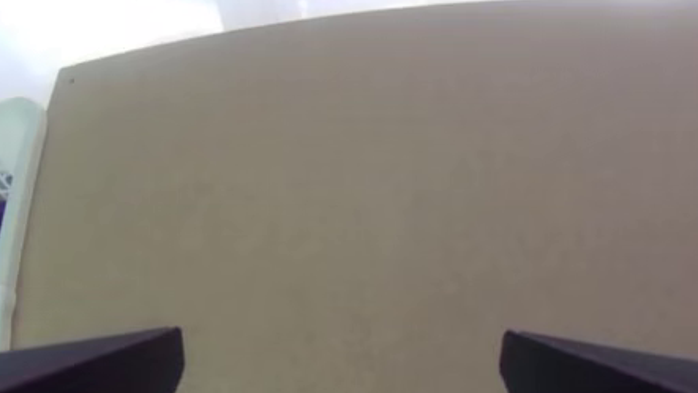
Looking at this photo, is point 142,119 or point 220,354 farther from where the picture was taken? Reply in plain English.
The more distant is point 142,119.
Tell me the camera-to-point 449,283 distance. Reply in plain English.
About 14.4 inches.
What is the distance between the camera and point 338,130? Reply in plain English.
17.7 inches, roughly.
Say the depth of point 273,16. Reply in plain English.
It's about 30.8 inches away.
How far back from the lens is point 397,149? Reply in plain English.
Estimated at 17.0 inches.
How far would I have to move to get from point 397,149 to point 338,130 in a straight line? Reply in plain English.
I get 2.1 inches.
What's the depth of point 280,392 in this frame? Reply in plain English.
About 13.2 inches.
